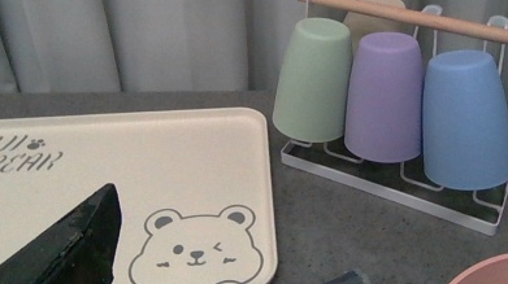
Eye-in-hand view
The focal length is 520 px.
The gripper backs away from the purple cup at [382, 127] by moving to the left.
The gripper lines up with the cup rack at [403, 184] by moving to the right.
Vertical direction in the photo, the cup rack at [403, 184] to the blue cup at [467, 127]: up.
To reach the blue cup at [467, 127], the purple cup at [382, 127] would have to move horizontally in the image, toward the right.
If the robot picked up the cup rack at [403, 184], it would carry it to the green cup at [311, 97] by moving it to the left in the frame.
The green cup at [311, 97] is the target; the vertical direction the cup rack at [403, 184] needs to travel in the image is up.
The answer for where the cup rack at [403, 184] is vertically in the image relative to the purple cup at [382, 127] is down.
